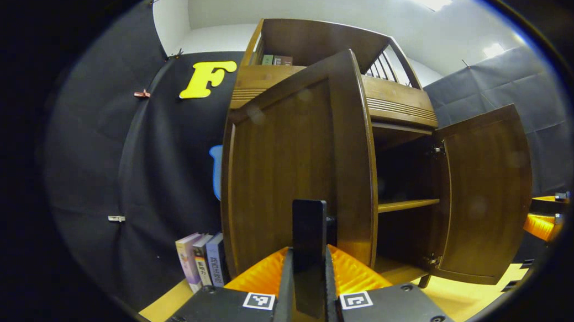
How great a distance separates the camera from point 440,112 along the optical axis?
91.5 centimetres

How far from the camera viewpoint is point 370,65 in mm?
760

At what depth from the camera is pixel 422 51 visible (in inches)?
52.00

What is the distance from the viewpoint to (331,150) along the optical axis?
156mm

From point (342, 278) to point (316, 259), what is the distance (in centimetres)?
2.9

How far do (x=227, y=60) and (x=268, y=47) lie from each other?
0.364m

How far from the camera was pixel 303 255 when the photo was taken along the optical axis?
0.110 metres

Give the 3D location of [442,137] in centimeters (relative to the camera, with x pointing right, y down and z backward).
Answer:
(43.6, -8.3, -35.4)

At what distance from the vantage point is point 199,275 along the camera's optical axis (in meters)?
0.400

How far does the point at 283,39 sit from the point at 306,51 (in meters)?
0.139

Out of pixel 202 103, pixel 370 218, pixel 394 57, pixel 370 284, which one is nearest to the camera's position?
pixel 370 284

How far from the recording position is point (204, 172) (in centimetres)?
77.9

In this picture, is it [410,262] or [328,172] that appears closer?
[328,172]

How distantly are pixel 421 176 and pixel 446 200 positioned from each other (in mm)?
137

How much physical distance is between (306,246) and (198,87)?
1046 millimetres

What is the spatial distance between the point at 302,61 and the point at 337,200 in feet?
2.983

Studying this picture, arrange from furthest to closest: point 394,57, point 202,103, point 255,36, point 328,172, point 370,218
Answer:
point 394,57 → point 202,103 → point 255,36 → point 328,172 → point 370,218

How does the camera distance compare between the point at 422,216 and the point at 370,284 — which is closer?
the point at 370,284

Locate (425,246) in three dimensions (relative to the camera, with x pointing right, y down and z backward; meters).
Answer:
(0.418, 0.302, -0.356)

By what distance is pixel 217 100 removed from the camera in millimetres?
840

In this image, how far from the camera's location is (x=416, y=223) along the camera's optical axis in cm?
43.2

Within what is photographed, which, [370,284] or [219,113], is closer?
[370,284]

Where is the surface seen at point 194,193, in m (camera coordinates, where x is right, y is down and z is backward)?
(-0.445, 0.173, -0.752)
